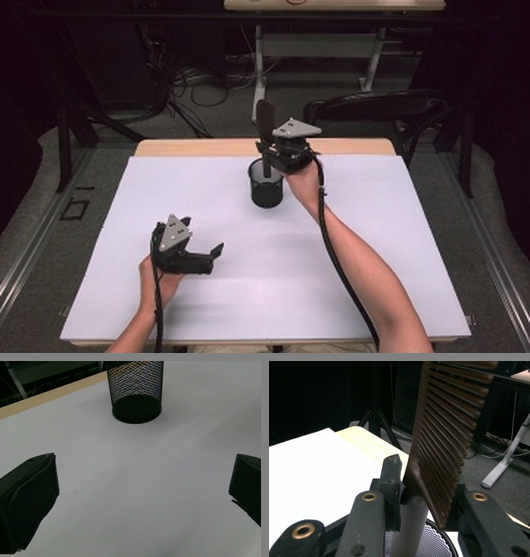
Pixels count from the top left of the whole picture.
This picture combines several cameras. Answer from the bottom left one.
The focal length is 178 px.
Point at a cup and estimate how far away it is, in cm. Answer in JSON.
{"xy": [135, 392], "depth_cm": 24.2}
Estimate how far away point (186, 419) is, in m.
0.28
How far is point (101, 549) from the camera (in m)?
0.15
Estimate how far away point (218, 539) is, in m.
0.15
